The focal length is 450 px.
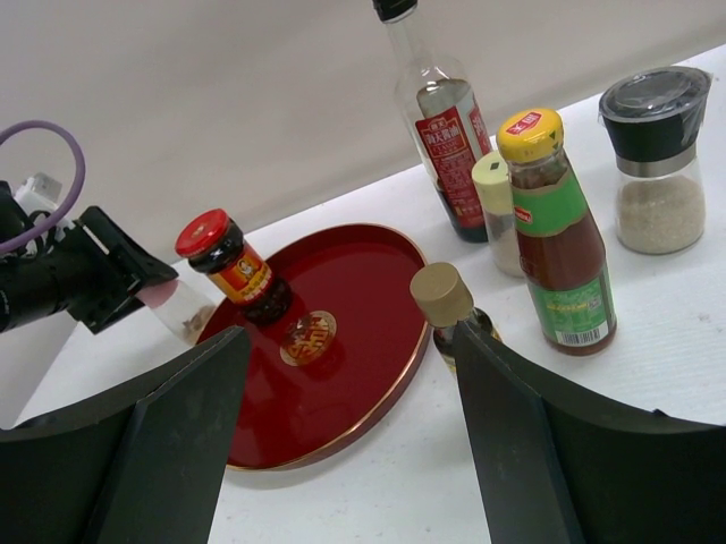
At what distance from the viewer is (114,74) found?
1.890 feet

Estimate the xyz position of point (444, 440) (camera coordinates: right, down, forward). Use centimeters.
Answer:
(6.1, 12.6, 34.1)

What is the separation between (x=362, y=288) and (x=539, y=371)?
402 mm

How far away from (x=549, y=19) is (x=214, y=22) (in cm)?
39.2

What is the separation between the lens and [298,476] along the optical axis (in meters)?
0.378

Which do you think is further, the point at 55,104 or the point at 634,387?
the point at 55,104

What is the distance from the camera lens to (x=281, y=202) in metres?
0.728

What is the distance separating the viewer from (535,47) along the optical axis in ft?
1.753

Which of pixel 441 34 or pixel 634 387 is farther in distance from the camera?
pixel 441 34

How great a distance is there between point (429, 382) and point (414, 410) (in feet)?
0.091

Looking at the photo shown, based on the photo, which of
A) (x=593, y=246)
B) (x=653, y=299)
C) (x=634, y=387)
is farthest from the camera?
(x=653, y=299)

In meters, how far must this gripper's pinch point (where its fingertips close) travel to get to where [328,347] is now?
0.316

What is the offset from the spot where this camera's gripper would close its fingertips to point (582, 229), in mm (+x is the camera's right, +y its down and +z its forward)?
(131, -46, 108)

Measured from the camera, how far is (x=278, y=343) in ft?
1.638

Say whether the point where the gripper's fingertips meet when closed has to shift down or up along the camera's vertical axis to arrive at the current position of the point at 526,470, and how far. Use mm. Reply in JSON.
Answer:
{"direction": "down", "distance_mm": 17}

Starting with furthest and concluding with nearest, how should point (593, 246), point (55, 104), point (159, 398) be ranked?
point (55, 104), point (593, 246), point (159, 398)

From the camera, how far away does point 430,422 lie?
0.357 m

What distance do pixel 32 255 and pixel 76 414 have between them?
0.408 metres

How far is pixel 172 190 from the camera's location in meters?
0.715

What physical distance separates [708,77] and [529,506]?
32.1 cm

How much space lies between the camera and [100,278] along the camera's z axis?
1.463ft

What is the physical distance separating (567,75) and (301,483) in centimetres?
56.2

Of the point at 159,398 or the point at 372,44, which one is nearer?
the point at 159,398

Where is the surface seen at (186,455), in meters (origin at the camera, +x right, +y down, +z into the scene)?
(-0.039, 0.039, 0.098)

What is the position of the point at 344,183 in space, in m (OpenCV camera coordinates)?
(-0.032, -0.145, 0.695)

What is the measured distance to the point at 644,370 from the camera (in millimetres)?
308

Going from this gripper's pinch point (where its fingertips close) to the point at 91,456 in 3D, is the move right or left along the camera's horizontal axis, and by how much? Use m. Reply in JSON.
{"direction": "left", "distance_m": 0.035}
